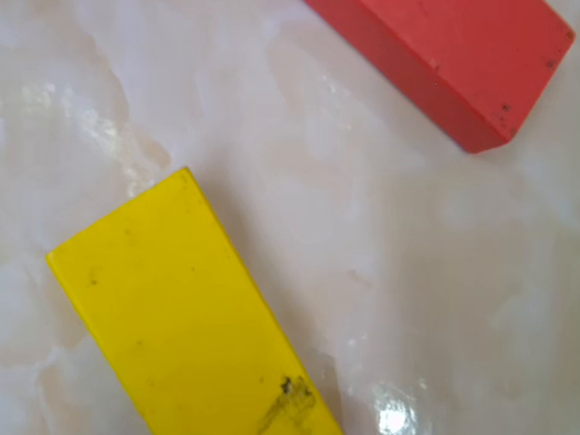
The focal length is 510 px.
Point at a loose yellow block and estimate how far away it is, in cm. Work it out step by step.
Pixel: (197, 347)
Opposite edges: (132, 401), (272, 314)
Span in the image = sqrt((272 - 132)^2 + (401 - 314)^2) = 165 px
Physical span ≈ 2.9 cm
Distance from the camera = focal length * physical span / span in the image = 510 * 2.9 / 165 = 9.0 cm
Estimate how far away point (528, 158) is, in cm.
13.0
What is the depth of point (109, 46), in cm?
10.9
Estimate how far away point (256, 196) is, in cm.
11.5
